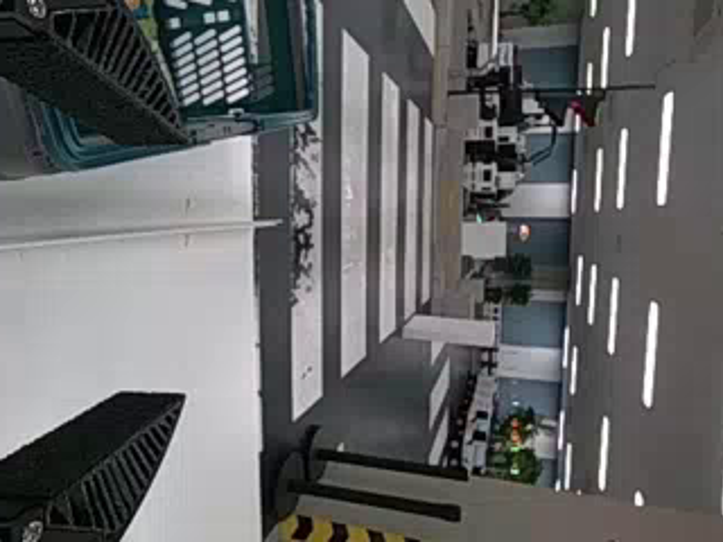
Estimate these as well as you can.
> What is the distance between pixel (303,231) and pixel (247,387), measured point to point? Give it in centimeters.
About 199.5 cm
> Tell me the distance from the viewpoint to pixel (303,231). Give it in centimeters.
About 261.8 cm
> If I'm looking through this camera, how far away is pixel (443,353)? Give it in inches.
About 319.9 in
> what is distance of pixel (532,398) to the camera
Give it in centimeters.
About 1308.7 cm
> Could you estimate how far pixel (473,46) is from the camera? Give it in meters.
About 8.659 m
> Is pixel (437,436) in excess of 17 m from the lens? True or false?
False
